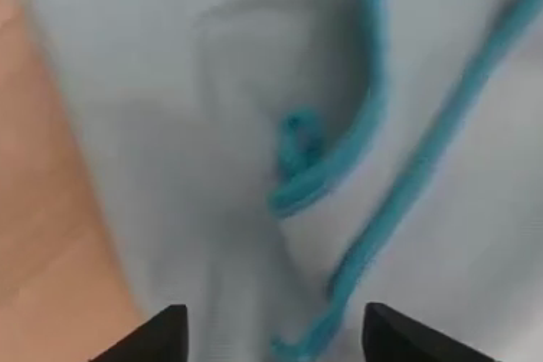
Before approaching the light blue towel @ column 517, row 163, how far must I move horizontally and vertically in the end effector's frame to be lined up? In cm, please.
right by 7.8, then up by 3.1

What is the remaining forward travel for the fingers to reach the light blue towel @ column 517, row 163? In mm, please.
49

